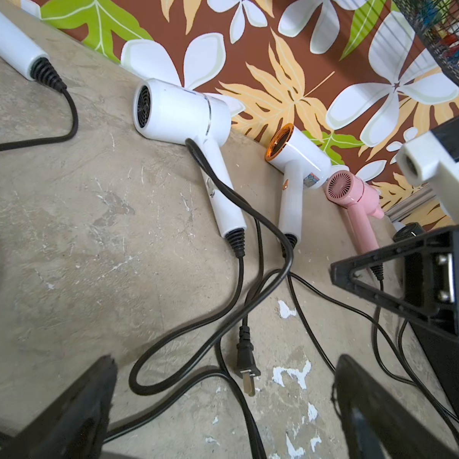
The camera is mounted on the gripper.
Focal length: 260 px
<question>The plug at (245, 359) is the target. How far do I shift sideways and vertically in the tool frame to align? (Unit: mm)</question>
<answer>Move the gripper 15 mm to the right and 108 mm down.</answer>
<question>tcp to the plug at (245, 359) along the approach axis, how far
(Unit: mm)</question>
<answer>Something like 86 mm.</answer>
